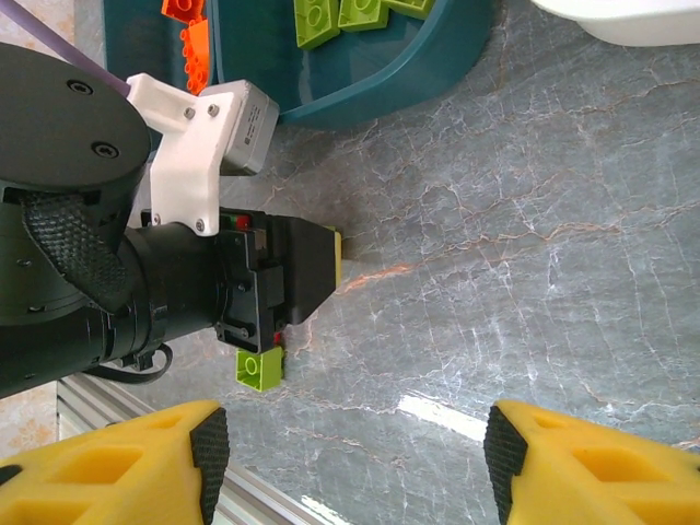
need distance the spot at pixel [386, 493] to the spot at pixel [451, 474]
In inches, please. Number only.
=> 2.1
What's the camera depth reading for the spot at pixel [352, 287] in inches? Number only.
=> 11.3
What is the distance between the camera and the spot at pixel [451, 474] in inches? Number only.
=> 9.6
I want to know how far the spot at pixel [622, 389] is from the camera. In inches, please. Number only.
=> 7.4
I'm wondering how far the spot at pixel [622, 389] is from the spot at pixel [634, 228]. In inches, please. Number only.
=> 2.8
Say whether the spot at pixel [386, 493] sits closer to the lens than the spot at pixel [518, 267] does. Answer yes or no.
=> no
